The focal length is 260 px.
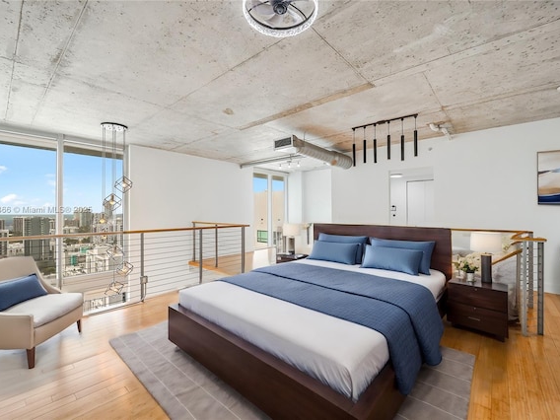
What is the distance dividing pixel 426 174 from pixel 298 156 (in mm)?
2865

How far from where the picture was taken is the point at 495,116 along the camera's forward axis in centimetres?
372

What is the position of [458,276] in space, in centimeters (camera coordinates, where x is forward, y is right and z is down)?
(309, 212, 79)

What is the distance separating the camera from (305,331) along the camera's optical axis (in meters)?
1.72

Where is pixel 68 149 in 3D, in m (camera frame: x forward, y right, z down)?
(4.61, -3.72, -1.07)

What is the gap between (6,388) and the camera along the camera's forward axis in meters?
1.98

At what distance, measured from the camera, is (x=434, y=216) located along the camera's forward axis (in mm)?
4859

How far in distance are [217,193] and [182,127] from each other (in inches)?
102

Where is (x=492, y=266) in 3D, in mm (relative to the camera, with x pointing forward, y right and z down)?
(3088, 2514, 670)

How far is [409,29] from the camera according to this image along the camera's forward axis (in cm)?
191

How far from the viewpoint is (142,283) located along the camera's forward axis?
3784mm

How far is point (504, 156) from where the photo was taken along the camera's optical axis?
13.7 ft

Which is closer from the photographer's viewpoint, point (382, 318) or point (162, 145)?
point (382, 318)

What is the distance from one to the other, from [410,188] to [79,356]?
659 cm

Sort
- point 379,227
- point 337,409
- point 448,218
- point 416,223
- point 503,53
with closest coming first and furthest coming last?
point 337,409
point 503,53
point 379,227
point 448,218
point 416,223

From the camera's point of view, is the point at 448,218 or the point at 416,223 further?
the point at 416,223

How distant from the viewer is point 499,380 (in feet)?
6.71

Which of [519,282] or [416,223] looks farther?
[416,223]

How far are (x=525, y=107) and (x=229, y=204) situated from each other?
5745 millimetres

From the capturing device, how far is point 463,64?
2.38 meters

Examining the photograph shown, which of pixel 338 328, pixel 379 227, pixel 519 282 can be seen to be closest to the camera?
pixel 338 328

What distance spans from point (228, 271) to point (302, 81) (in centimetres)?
388

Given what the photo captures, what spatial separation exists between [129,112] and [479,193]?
5.53 m
